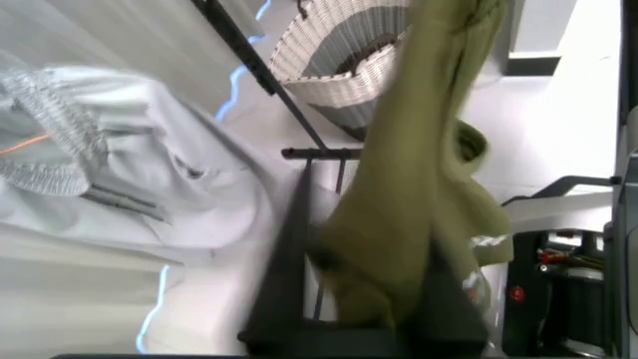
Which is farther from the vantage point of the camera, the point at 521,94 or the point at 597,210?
the point at 521,94

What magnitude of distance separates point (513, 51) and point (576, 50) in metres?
0.22

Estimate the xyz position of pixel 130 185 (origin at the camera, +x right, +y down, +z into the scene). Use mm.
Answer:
(-290, 6, 497)

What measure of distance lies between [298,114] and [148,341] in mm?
1111

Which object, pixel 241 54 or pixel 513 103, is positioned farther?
pixel 513 103

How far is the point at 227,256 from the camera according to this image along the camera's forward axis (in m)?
1.31

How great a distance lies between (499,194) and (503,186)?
3.5 centimetres

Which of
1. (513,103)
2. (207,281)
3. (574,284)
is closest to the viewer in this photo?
(574,284)

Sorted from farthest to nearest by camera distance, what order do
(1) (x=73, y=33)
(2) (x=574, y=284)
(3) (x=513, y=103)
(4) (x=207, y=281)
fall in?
(4) (x=207, y=281) → (3) (x=513, y=103) → (1) (x=73, y=33) → (2) (x=574, y=284)

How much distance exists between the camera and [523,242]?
28.99 inches

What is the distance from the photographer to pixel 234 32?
71.5 cm

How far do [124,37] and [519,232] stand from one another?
52.76 inches

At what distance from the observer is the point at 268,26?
1745mm

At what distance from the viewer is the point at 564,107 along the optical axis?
104.6 cm

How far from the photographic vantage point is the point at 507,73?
1.16 m

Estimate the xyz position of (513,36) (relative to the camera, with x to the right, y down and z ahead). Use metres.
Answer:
(0.648, -0.481, 1.052)

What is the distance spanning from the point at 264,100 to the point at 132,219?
1102mm

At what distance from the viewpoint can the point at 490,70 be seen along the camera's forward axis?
1182 millimetres

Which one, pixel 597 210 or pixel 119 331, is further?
pixel 119 331

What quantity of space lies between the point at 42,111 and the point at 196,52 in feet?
3.81

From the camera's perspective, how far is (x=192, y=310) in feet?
4.21

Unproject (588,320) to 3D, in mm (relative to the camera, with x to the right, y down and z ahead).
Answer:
(551, 281, 650)

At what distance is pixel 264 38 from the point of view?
171.8 cm
